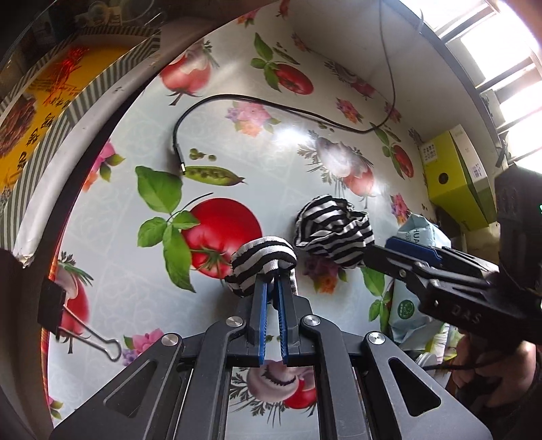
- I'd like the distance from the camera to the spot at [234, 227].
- Approximately 175 millimeters.
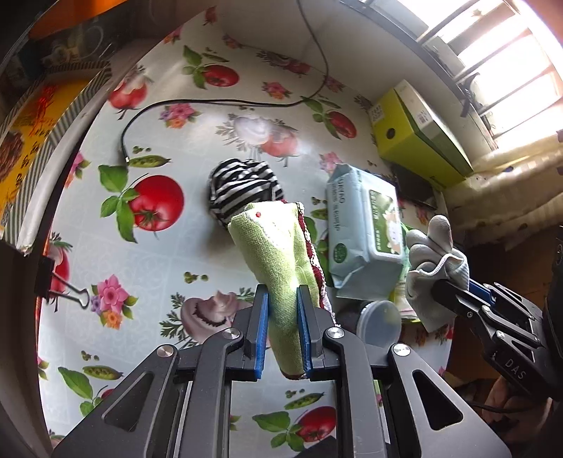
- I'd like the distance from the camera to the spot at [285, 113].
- Approximately 320 millimeters.
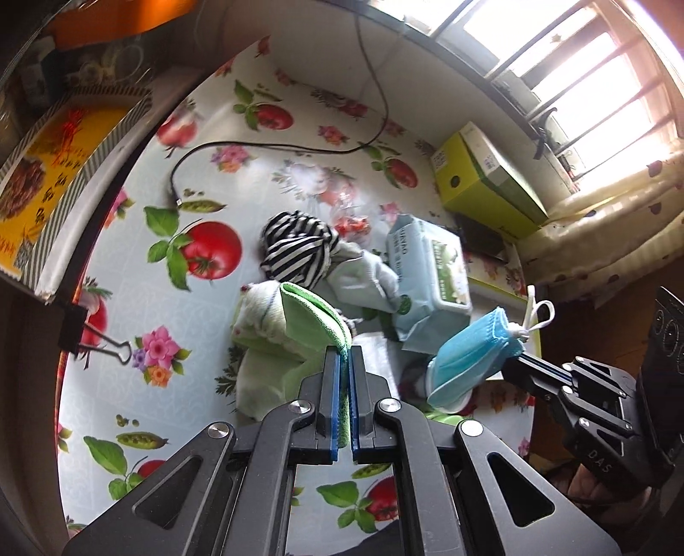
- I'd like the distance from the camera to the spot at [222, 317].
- Approximately 238 millimeters.
